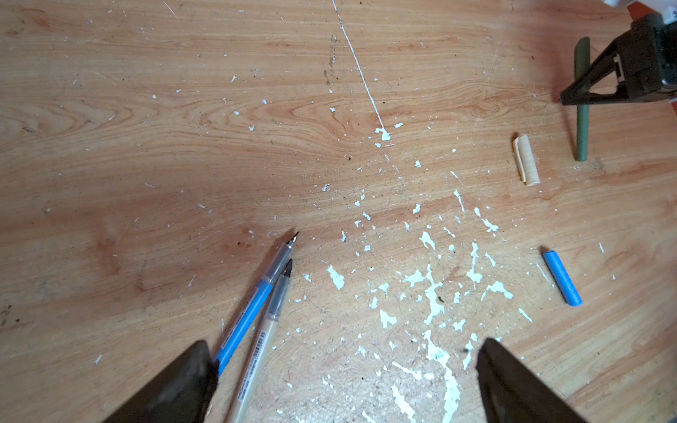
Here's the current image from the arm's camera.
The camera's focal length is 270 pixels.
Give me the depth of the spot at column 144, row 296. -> Somewhere near 0.195 metres.
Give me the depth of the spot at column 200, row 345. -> Somewhere near 0.094 metres.
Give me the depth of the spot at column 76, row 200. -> Somewhere near 0.195 metres.
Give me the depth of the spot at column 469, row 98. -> Somewhere near 0.315 metres.
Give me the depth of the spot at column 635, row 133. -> Somewhere near 0.393 metres.
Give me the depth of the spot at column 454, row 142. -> Somewhere near 0.297 metres.
